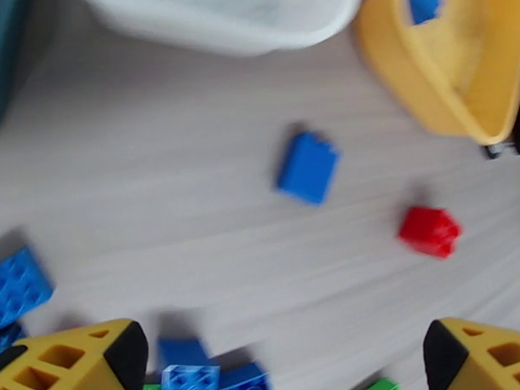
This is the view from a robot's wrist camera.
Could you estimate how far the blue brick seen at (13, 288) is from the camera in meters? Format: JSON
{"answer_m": 0.149}

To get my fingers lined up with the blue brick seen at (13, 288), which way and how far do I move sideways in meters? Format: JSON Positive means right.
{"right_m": -0.147}

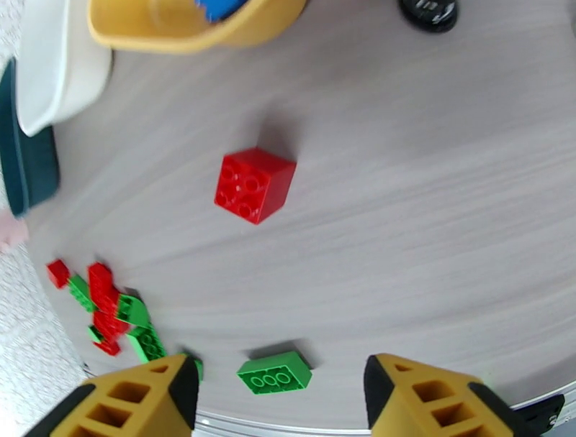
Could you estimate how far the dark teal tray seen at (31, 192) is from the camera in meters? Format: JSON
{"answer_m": 0.271}

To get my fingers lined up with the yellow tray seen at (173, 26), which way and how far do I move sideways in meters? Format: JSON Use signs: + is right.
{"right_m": -0.089}

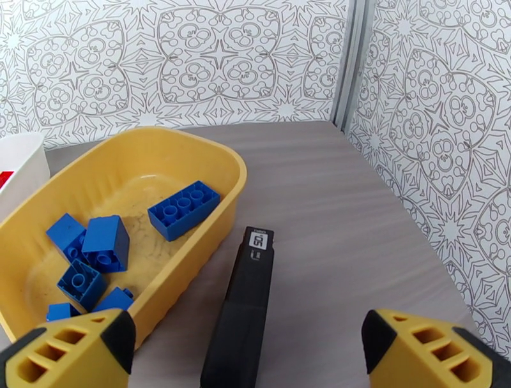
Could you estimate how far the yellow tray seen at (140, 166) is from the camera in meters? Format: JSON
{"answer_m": 0.290}

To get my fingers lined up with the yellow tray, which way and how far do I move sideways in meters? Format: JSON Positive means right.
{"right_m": -0.133}

